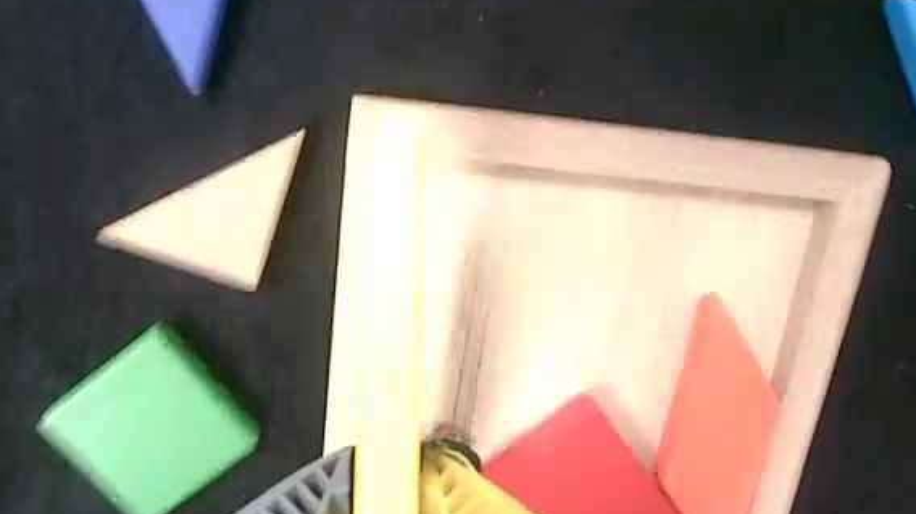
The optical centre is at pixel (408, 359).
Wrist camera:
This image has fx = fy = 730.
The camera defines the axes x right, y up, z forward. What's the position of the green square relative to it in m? (-0.061, -0.014, 0.172)
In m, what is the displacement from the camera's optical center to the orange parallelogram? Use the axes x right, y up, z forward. (0.076, -0.017, 0.182)
